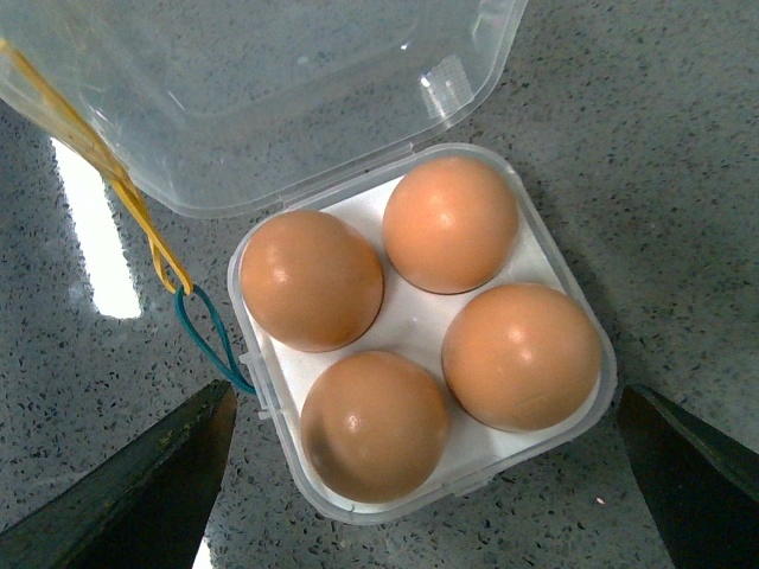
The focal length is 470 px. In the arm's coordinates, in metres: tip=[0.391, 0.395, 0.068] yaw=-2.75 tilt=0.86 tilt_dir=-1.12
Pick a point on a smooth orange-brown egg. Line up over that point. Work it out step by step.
Smooth orange-brown egg: at (374, 424)
Going straight down, the gripper lands at: (416, 406)
Offset right in the picture ~ -0.010 m
Offset up in the picture ~ -0.004 m
Picture right, in the arm's axes = (cos(yaw), sin(yaw)) = (cos(-2.75), sin(-2.75)) = (-0.924, -0.382)
Picture up, in the arm's axes = (-sin(yaw), cos(yaw)) = (0.382, -0.924)
Move = offset right * picture right + offset up * picture up = -0.010 * (-0.924, -0.382) + (-0.004) * (0.382, -0.924) = (0.008, 0.008) m
Target = tip + move = (0.391, 0.395) + (0.008, 0.008) = (0.399, 0.403) m
Distance to move = sqrt(0.008**2 + 0.008**2) = 0.011 m
Lined up before the move (within 0.02 m)? 0.011 < 0.02, so yes
